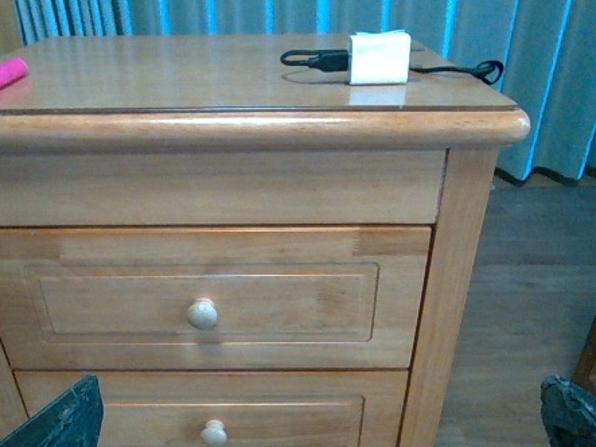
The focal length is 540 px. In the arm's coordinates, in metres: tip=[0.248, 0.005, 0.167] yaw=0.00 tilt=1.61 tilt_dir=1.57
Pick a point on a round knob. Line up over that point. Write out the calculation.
Round knob: at (203, 315)
Spot straight below the gripper: below the picture
Error right in the picture ≈ -0.067 m
Error up in the picture ≈ 0.293 m
Picture right, in the arm's axes = (cos(yaw), sin(yaw)) = (cos(0.00), sin(0.00)) = (1.000, 0.000)
Picture up, in the arm's axes = (-sin(yaw), cos(yaw)) = (0.000, 1.000)
Move = error right × picture right + error up × picture up = -0.067 × (1.000, 0.000) + 0.293 × (0.000, 1.000) = (-0.067, 0.293) m
New position = tip + move = (0.248, 0.005) + (-0.067, 0.293) = (0.181, 0.298) m
Distance to move = √((-0.067)² + 0.293²) = 0.301 m
Already lined up (within 0.02 m)? 0.301 ≥ 0.02, so no
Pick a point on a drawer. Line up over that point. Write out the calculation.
Drawer: at (84, 299)
Spot straight below the gripper: below the picture
Error right in the picture ≈ -0.170 m
Error up in the picture ≈ 0.310 m
Picture right, in the arm's axes = (cos(yaw), sin(yaw)) = (cos(0.00), sin(0.00)) = (1.000, 0.000)
Picture up, in the arm's axes = (-sin(yaw), cos(yaw)) = (0.000, 1.000)
Move = error right × picture right + error up × picture up = -0.170 × (1.000, 0.000) + 0.310 × (0.000, 1.000) = (-0.170, 0.310) m
New position = tip + move = (0.248, 0.005) + (-0.170, 0.310) = (0.078, 0.315) m
Distance to move = √((-0.170)² + 0.310²) = 0.354 m
Already lined up (within 0.02 m)? 0.354 ≥ 0.02, so no
